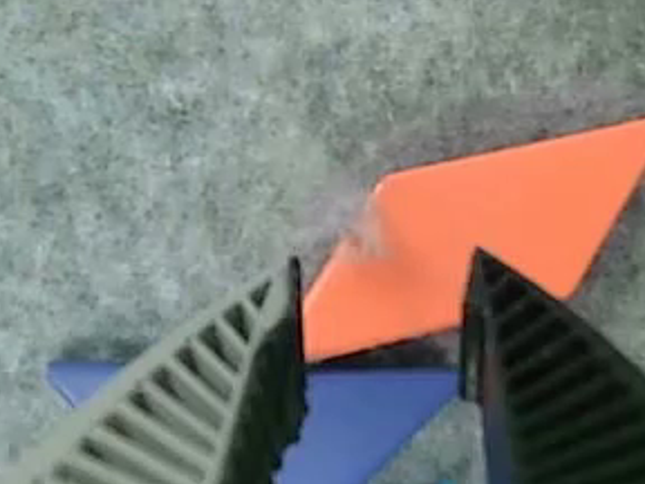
Operator: Depth estimate for the point at [417, 274], please. (in m)
Robot: 0.159 m
Operator: Who's closer to the camera, the point at [218, 359] or the orange parallelogram at pixel [489, 222]?
Robot: The point at [218, 359]
Operator: Give the depth of the point at [388, 426] relative to the camera. (in m)
Robot: 0.159 m
